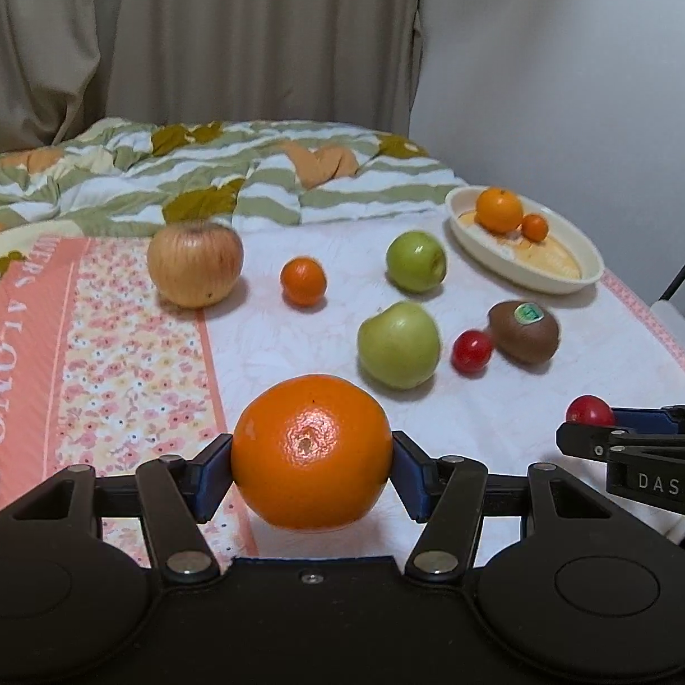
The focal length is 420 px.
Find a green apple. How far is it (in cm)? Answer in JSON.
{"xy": [398, 344], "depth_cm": 24.9}
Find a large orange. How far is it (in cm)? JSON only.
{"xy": [311, 445], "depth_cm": 12.4}
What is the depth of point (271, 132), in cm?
112.3
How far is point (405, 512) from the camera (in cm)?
21.5
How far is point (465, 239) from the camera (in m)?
0.391
